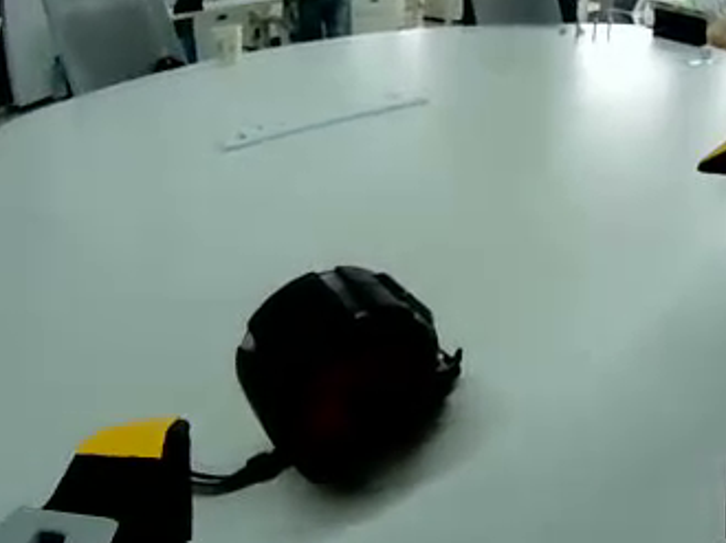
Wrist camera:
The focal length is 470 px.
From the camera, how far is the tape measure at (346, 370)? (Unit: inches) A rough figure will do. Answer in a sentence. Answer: The depth of the tape measure at (346, 370) is 7 inches.
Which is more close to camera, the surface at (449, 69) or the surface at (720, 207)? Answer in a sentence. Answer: Comparing how far the surface at (449, 69) and the surface at (720, 207) are from the camera, the nearer is the surface at (720, 207).
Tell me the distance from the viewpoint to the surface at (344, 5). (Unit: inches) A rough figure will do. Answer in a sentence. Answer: In this image, the depth of the surface at (344, 5) is roughly 111 inches.
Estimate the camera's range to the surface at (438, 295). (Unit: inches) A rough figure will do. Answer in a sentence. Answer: The camera's distance to the surface at (438, 295) comes out to 12 inches.
